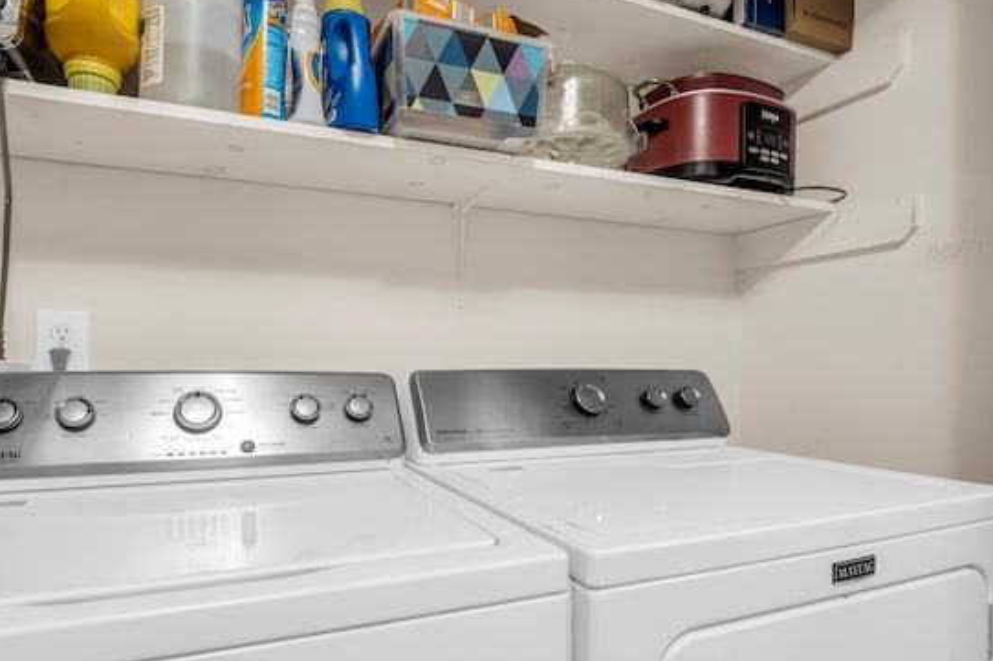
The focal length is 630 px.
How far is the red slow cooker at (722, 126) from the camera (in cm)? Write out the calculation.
Endpoints: (632, 118), (795, 142)
Actual size ≈ 34.6 cm
Size in the image = √((795 − 632)² + (142 − 118)²) = 165 px
Distance from the camera = focal length × actual size ÷ size in the image = 630 × 34.6 ÷ 165 = 132.1 cm
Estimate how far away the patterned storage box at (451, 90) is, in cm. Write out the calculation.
Endpoints: (374, 69), (545, 96)
Actual size ≈ 27.4 cm
Size in the image = √((545 − 374)² + (96 − 69)²) = 173 px
Distance from the camera = focal length × actual size ÷ size in the image = 630 × 27.4 ÷ 173 = 99.8 cm
